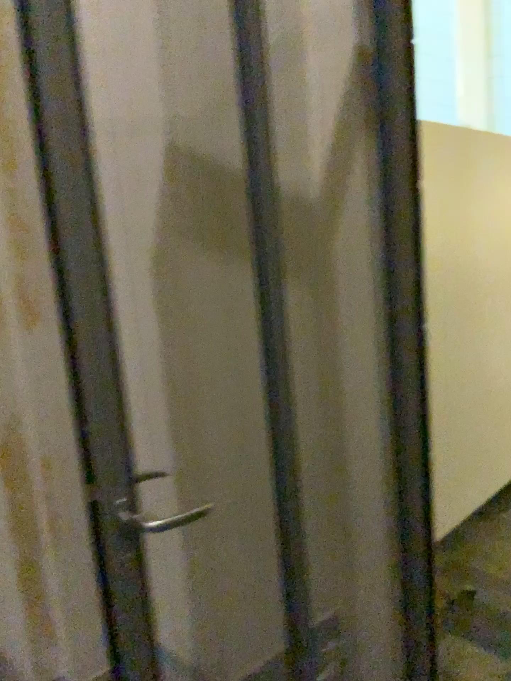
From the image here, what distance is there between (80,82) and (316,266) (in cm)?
80

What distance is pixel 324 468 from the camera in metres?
1.71

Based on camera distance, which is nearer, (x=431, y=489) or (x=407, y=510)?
(x=407, y=510)

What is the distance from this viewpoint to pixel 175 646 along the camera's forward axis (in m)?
1.60

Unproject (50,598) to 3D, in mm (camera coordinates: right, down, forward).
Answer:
(-556, 703, 1548)

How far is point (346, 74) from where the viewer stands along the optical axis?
1451mm

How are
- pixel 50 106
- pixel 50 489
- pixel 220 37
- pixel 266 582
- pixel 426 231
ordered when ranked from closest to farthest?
pixel 50 106, pixel 220 37, pixel 50 489, pixel 266 582, pixel 426 231

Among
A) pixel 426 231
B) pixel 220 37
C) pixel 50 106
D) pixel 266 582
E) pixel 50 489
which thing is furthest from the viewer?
pixel 426 231

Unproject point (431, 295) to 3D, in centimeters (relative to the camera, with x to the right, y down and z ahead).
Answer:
(77, -19, 252)

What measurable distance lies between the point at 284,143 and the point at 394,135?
1.04ft

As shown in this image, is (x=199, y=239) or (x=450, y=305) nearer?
(x=199, y=239)

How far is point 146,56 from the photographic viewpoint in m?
1.27

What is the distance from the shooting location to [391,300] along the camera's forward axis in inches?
55.2

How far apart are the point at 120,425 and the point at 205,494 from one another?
1.54 ft

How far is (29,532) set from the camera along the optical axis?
151cm

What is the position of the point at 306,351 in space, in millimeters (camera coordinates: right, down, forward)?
(142, 36, 1641)

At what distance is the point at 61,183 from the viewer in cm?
95

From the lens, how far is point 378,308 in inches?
57.2

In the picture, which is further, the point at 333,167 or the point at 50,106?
the point at 333,167

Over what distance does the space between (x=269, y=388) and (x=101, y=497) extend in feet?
1.31

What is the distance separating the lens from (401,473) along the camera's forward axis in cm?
147

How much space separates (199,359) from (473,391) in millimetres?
1663

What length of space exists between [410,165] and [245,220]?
44cm
